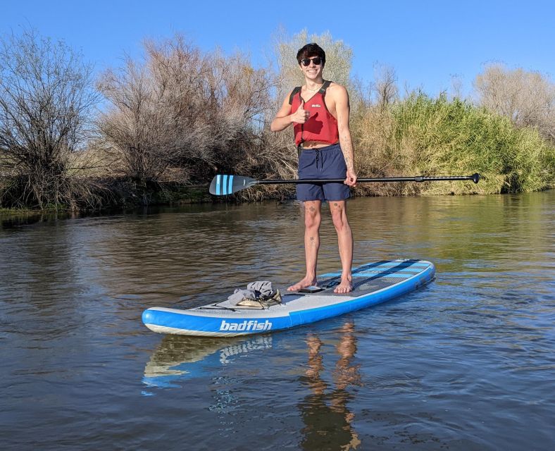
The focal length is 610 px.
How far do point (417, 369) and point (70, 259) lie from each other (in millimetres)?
7138

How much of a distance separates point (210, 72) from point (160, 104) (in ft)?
18.4

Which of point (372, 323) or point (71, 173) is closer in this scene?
point (372, 323)

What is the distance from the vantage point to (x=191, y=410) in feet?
11.1

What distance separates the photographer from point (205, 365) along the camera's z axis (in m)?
4.22

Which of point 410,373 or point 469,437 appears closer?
point 469,437

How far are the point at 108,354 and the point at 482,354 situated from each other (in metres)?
2.66

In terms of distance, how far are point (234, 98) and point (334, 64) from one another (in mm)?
11208

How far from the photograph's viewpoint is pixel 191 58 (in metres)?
31.7

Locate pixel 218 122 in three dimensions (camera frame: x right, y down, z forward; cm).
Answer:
(-280, -488, 2922)

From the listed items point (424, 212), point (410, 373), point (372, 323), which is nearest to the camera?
point (410, 373)

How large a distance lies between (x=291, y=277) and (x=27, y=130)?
17216mm

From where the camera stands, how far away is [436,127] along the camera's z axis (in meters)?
35.0

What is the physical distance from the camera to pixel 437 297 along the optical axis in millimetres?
6246

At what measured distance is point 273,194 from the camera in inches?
1206

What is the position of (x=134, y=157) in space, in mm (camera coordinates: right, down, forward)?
(-5966, -2843, 25656)

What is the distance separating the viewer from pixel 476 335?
4.75m

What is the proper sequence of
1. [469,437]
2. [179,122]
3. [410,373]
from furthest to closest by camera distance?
1. [179,122]
2. [410,373]
3. [469,437]

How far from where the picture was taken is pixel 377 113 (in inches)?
1404

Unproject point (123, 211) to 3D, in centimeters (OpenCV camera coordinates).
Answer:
(-573, -54, 2283)

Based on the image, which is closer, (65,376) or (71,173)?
(65,376)

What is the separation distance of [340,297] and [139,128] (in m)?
21.4

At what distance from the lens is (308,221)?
612cm
